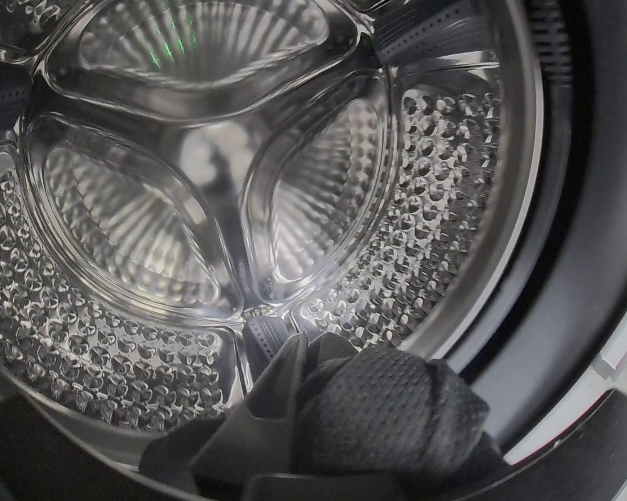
From where the camera stands, is the point at (x=297, y=294) or the point at (x=216, y=255) closer?
point at (x=216, y=255)
The point at (x=231, y=262) further away than the point at (x=182, y=198)? (yes/no)
yes
In terms of distance to the camera, which is greater: the point at (x=194, y=309) or the point at (x=228, y=197)?
point at (x=194, y=309)
